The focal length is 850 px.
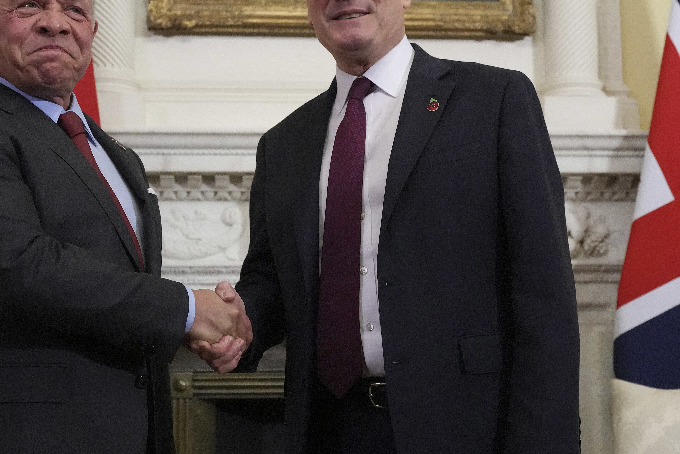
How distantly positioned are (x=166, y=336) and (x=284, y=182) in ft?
1.87

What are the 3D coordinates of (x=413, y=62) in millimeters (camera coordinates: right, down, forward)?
(165, -371, 1915)

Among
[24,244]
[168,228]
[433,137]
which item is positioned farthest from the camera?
[168,228]

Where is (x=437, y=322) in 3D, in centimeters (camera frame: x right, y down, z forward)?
(19, 19, 167)

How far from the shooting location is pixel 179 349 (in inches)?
135

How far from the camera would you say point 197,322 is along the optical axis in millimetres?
1684

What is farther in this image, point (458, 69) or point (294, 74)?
point (294, 74)

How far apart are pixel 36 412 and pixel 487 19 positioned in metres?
2.74

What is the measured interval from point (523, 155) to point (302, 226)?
0.49m

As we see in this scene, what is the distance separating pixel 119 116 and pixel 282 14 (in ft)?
2.63

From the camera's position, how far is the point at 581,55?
3614 millimetres

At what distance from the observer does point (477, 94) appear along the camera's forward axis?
5.91 ft

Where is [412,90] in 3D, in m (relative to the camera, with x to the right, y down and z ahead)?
(0.16, -0.30, 1.84)

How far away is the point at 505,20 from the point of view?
12.0 feet

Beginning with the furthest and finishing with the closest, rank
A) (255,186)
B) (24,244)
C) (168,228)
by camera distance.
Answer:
(168,228)
(255,186)
(24,244)

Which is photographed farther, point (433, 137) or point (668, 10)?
point (668, 10)

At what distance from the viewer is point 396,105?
6.27 feet

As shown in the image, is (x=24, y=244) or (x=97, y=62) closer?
(x=24, y=244)

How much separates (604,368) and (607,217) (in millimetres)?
612

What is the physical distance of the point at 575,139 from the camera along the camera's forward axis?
339 centimetres

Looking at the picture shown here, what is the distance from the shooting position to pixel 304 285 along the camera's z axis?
1830 mm

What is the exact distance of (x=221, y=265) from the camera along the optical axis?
3372 mm

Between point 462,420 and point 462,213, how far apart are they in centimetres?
40
